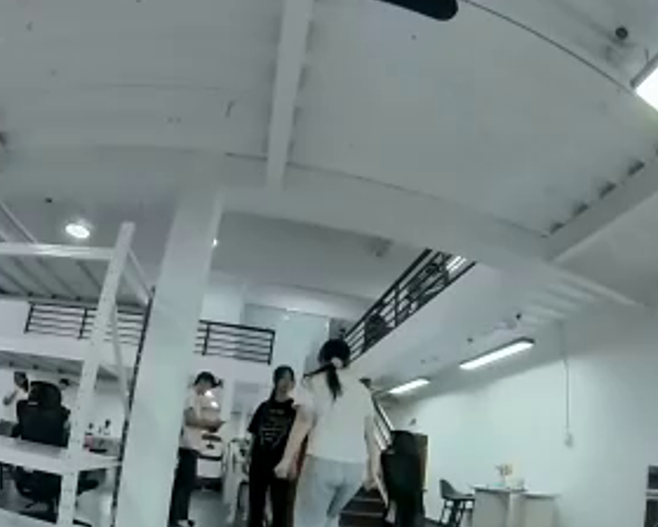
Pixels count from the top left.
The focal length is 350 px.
So how far is the surface at [85, 295] from the surface at [323, 114]? Reply in plain English.
155 centimetres or so.
So how far is the surface at [501, 163] from the surface at [485, 97]? Reply in plain English.
47 centimetres or so.
So how far is the surface at [146, 248] from the surface at [139, 309]? Reply in plain English.
434 centimetres or so.
Camera distance of the surface at [12, 137]? Reply in plain English.
I'd say 185 centimetres.
At what distance from the camera does the surface at [139, 309] appear? Reply in plain English.
That's 172 centimetres.
The surface at [323, 114] and the surface at [85, 295]: which one is nearer to the camera? Reply in plain English.
Closer: the surface at [85, 295]
Depth estimate for the surface at [485, 97], please. Reply in plain English.
It's roughly 176 centimetres from the lens.
Need depth of the surface at [501, 163] from the camera. Reply in plain English.
Roughly 210 centimetres from the viewpoint.
